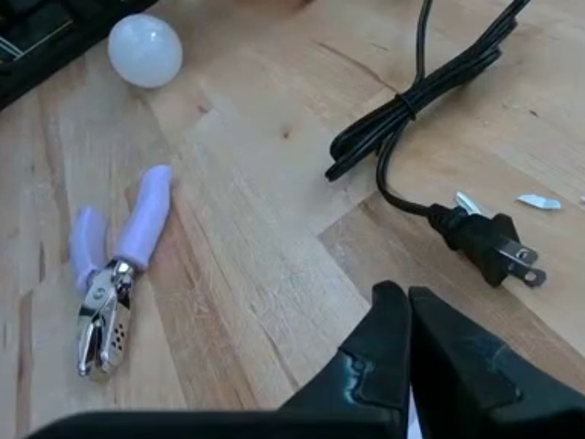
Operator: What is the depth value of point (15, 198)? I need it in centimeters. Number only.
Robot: 45.1
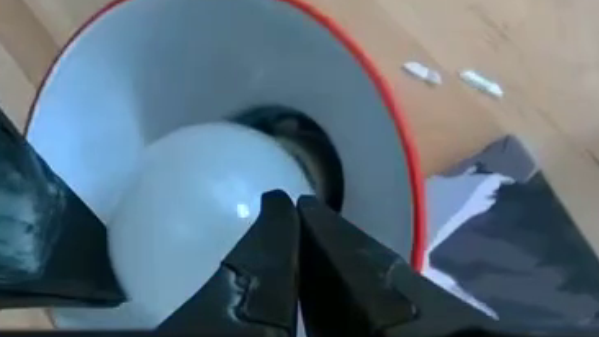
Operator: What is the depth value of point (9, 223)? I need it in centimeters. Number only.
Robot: 12.8
